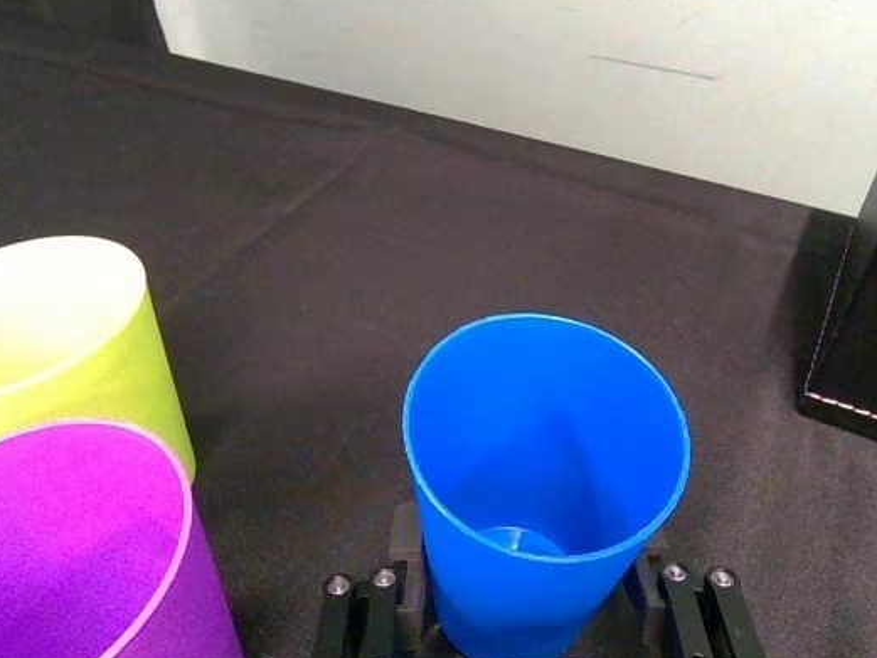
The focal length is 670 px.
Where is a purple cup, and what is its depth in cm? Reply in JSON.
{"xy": [79, 596], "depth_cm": 17.1}
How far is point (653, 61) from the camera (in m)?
0.598
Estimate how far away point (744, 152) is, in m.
0.605
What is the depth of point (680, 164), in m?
0.644
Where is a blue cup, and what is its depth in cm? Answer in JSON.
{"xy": [547, 445], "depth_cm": 17.5}
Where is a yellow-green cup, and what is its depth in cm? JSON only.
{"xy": [46, 320], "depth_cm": 20.2}
